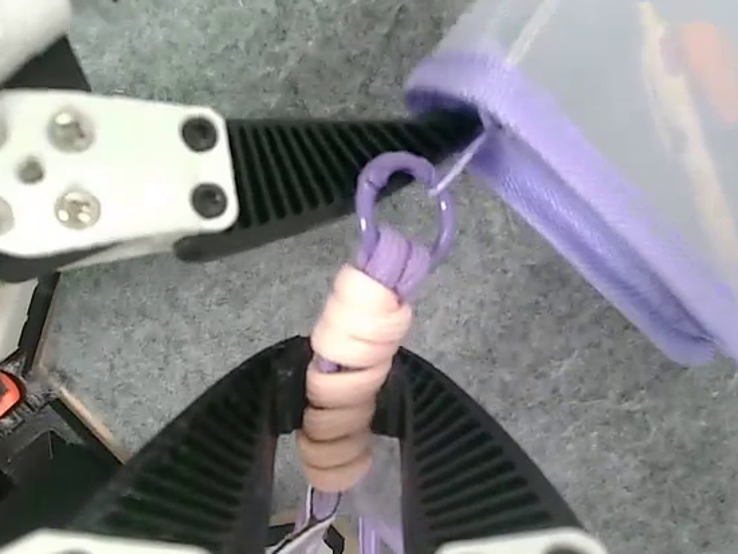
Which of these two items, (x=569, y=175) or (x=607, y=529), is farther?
(x=607, y=529)

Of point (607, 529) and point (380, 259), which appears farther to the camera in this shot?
point (607, 529)

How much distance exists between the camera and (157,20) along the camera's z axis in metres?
0.221

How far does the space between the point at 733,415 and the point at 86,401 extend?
0.897ft

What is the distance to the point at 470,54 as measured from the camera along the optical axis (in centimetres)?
12.6

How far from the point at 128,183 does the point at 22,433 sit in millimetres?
208

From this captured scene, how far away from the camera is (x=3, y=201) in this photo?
0.264 ft

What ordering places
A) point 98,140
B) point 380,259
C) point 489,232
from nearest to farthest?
point 98,140 → point 380,259 → point 489,232

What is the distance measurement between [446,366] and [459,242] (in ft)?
0.174

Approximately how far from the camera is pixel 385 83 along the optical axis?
0.227 metres

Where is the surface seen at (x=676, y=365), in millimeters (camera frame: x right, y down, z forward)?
(130, 37, 253)

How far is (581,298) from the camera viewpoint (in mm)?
246

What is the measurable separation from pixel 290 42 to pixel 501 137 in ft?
0.407

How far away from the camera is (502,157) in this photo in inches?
5.32

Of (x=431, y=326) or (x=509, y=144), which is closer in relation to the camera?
(x=509, y=144)

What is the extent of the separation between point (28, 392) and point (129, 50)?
0.141 meters

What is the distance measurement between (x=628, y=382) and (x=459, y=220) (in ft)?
0.331

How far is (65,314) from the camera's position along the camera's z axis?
0.809 feet

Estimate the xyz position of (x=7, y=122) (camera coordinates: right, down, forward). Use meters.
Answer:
(-0.047, -0.020, 0.080)

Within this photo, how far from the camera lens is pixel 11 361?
0.245m

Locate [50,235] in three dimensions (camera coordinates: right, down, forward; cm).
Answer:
(-4.3, -0.6, 8.2)

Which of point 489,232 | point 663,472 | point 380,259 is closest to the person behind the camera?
point 380,259

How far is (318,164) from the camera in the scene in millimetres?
111
